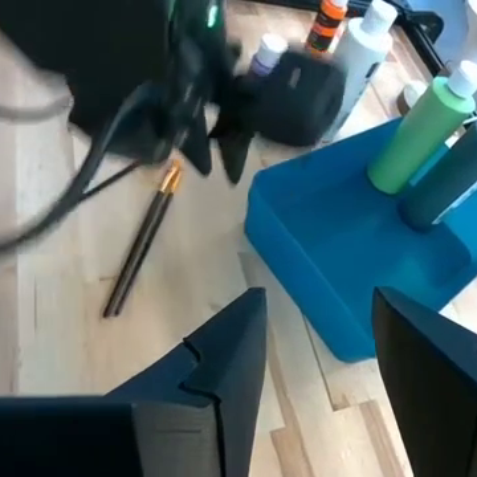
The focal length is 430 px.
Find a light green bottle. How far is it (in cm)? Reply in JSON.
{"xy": [444, 106], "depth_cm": 40.7}
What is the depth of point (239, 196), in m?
0.44
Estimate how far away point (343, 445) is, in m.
0.34
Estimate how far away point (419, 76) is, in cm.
68.4
